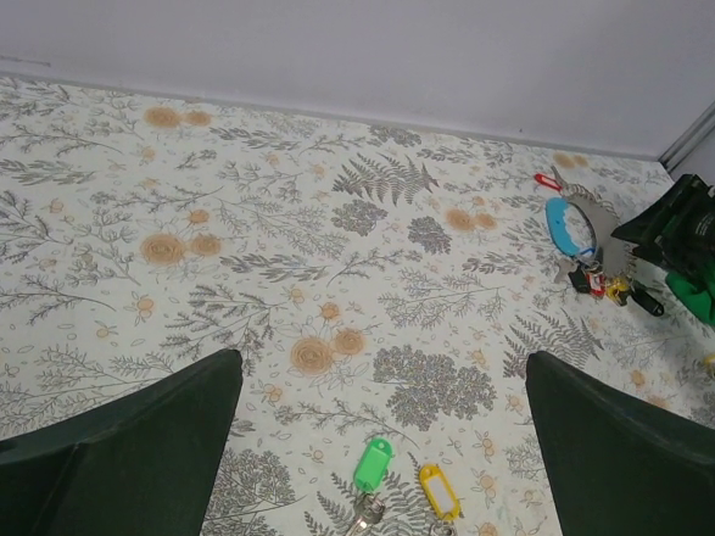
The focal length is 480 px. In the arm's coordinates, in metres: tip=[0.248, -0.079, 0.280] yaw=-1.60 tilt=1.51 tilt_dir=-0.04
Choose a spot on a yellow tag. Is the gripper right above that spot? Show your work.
Yellow tag: pixel (440, 492)
Where the gripper would land: (280, 524)
Gap right in the picture ≈ 0.130 m
Gap up in the picture ≈ 0.032 m
Picture right, in the arm's axes = (cos(yaw), sin(yaw)) = (cos(-1.60), sin(-1.60)) = (-0.029, -1.000)
Picture up, in the arm's axes = (-sin(yaw), cos(yaw)) = (1.000, -0.029)
Move = gap right × picture right + gap up × picture up = 0.130 × (-0.029, -1.000) + 0.032 × (1.000, -0.029) = (0.028, -0.131) m
Target = tip + move = (0.248, -0.079) + (0.028, -0.131) = (0.276, -0.210) m
Length of the move = √(0.028² + (-0.131)²) = 0.134 m
Lined up (within 0.02 m)? 0.134 ≥ 0.02, so no
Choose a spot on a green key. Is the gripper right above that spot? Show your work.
Green key: pixel (372, 468)
Where the gripper would land: (280, 524)
Gap right in the picture ≈ 0.070 m
Gap up in the picture ≈ 0.048 m
Picture right, in the arm's axes = (cos(yaw), sin(yaw)) = (cos(-1.60), sin(-1.60)) = (-0.029, -1.000)
Picture up, in the arm's axes = (-sin(yaw), cos(yaw)) = (1.000, -0.029)
Move = gap right × picture right + gap up × picture up = 0.070 × (-0.029, -1.000) + 0.048 × (1.000, -0.029) = (0.046, -0.071) m
Target = tip + move = (0.248, -0.079) + (0.046, -0.071) = (0.294, -0.150) m
Length of the move = √(0.046² + (-0.071)²) = 0.085 m
Lined up (within 0.02 m)? 0.085 ≥ 0.02, so no
